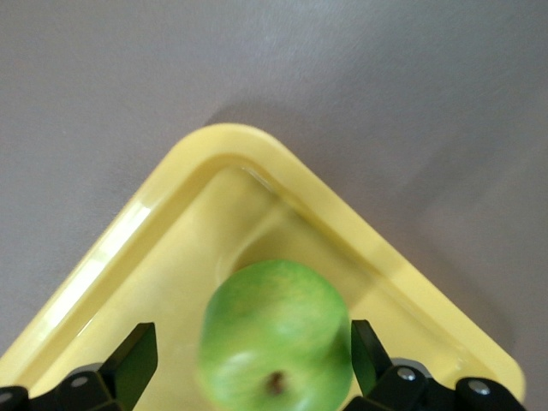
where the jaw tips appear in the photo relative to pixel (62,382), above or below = above
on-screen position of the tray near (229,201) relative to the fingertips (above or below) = above
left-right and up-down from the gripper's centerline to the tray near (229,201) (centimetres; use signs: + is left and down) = (1.5, -6.0)
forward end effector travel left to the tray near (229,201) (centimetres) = 3.0
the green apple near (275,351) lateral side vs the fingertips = right
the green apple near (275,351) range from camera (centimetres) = 13.9
